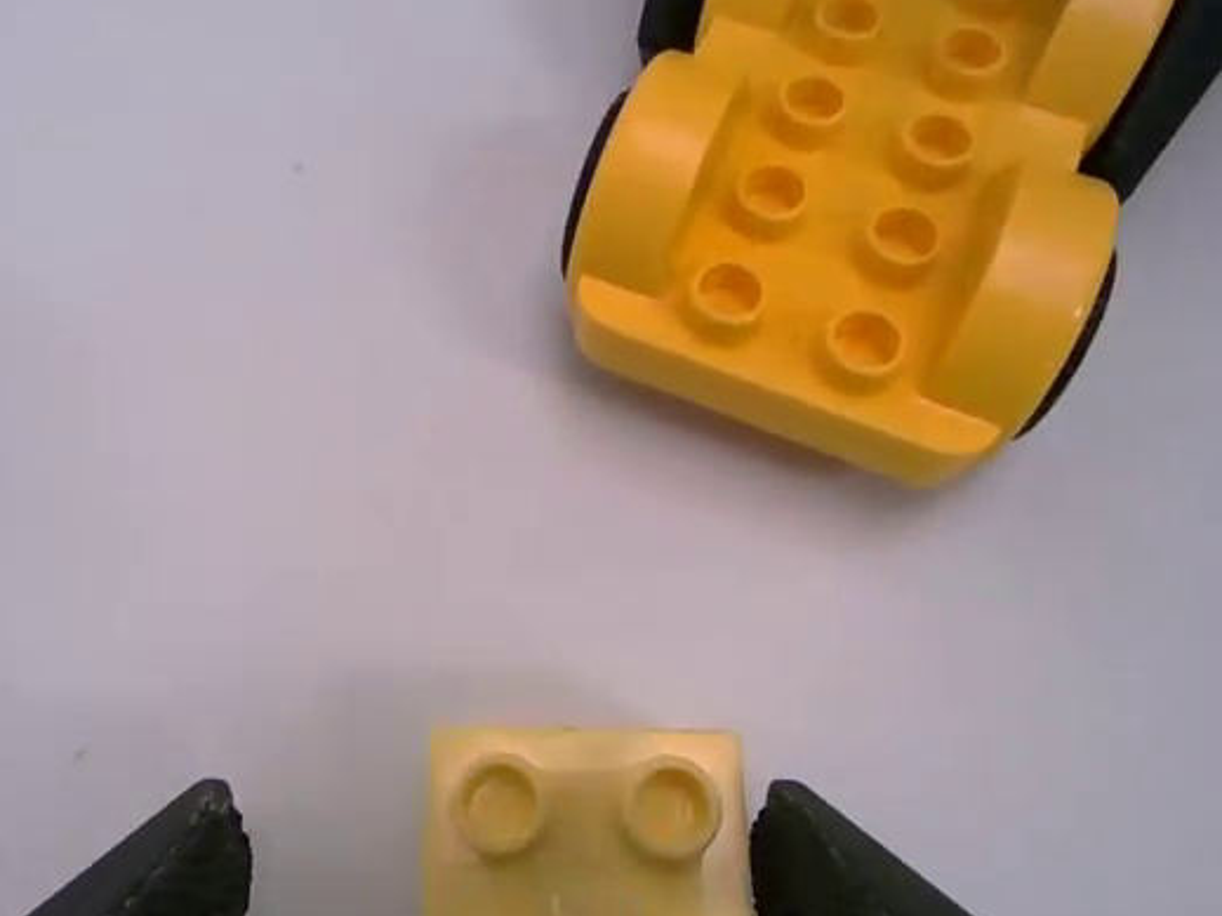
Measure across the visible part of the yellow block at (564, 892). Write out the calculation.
Actual size ≈ 3.1 cm
Endpoints: (424, 892), (749, 892)
Size in the image = 749 − 424 = 325 px
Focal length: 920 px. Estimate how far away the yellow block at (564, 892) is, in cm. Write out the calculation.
Distance from the camera = focal length × actual size / size in the image = 920 × 3.1 / 325 = 8.8 cm
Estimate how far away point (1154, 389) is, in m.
0.127
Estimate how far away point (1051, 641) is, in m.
0.115
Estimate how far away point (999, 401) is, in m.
0.102
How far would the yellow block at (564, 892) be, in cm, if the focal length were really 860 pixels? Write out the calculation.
Distance from the camera = focal length × actual size / size in the image = 860 × 3.1 / 325 = 8.2 cm
